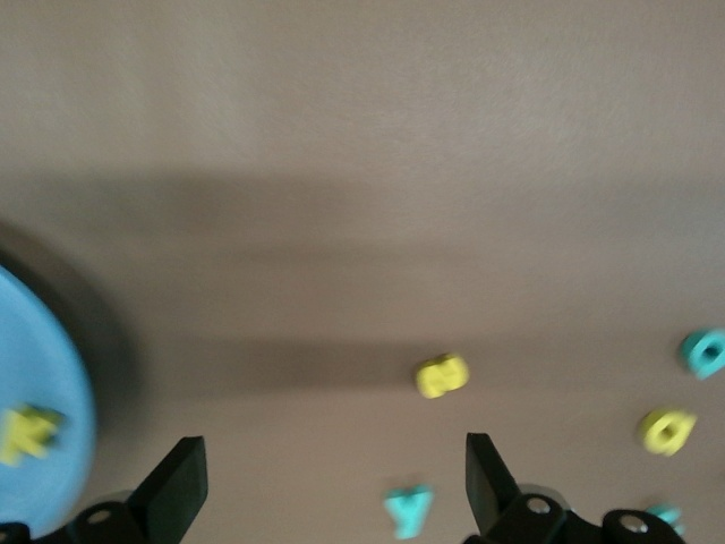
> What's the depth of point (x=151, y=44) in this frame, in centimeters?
19.8 cm
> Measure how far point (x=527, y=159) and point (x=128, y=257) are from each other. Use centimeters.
20.9 cm
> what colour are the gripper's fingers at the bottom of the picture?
the gripper's fingers are black.
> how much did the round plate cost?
there's no way to tell from the photo what the plate cost.
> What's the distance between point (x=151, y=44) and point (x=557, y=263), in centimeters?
22.8 cm
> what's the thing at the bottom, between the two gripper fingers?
a teal y-shaped piece
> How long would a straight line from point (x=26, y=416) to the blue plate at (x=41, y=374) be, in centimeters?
2.4 cm
